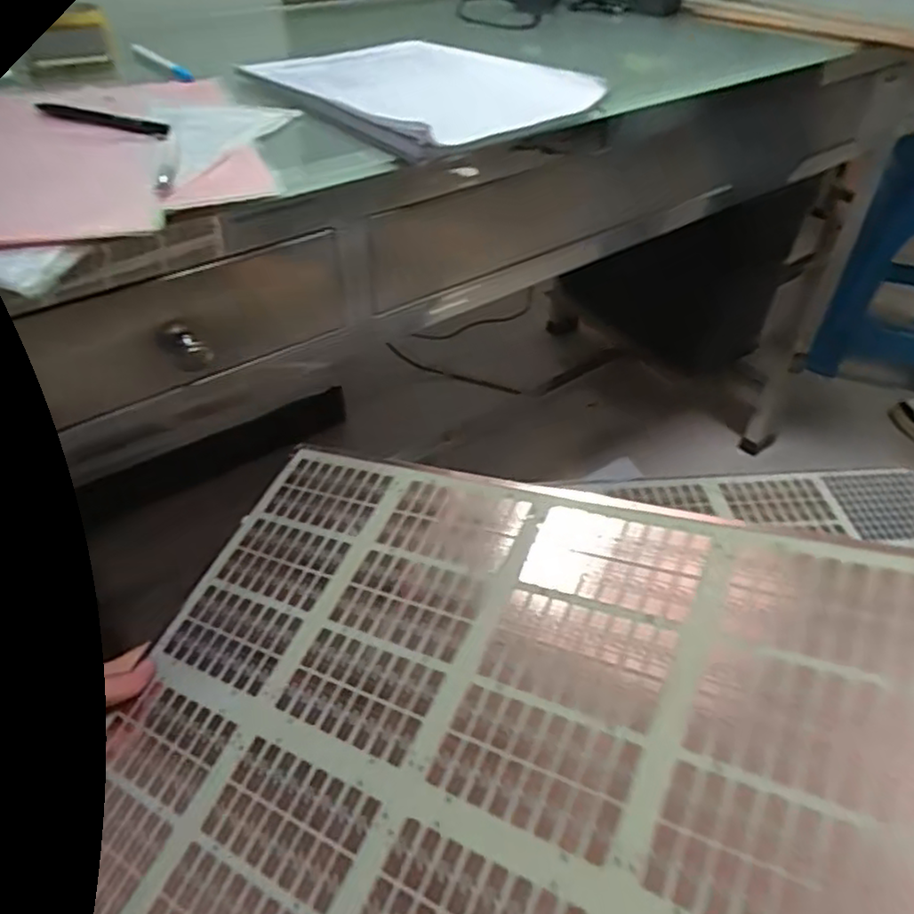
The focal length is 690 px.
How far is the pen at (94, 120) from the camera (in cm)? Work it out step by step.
Opposite edges: (35, 106), (170, 133)
True span across the line of sight ≈ 10.4 cm
Span in the image = √((170 - 35)² + (133 - 106)²) = 138 px
Depth = focal length × true span / span in the image = 690 × 10.4 / 138 = 52.0 cm
